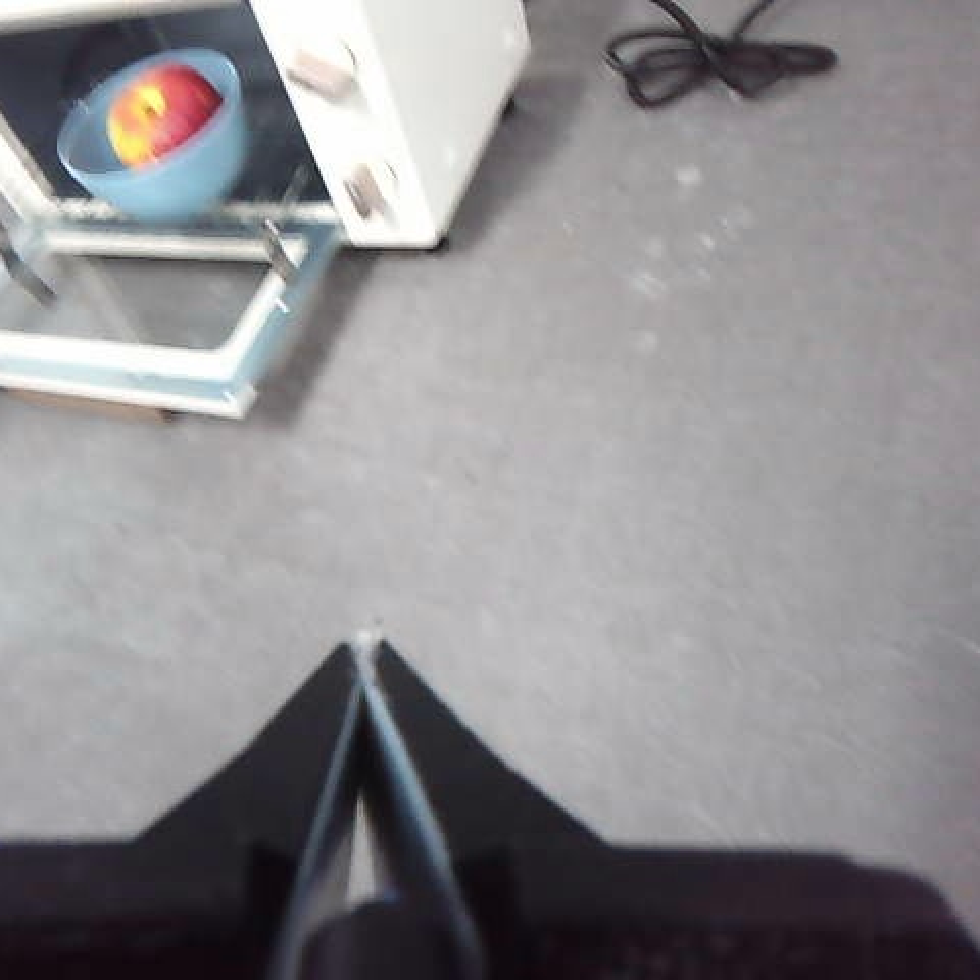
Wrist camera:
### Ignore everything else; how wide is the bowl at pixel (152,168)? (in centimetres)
12.4 cm

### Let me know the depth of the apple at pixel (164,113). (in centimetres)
54.5 cm

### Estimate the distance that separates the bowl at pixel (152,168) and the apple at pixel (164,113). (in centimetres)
4.2 cm

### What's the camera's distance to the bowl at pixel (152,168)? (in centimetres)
52.8 cm

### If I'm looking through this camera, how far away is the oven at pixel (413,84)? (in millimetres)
526 mm

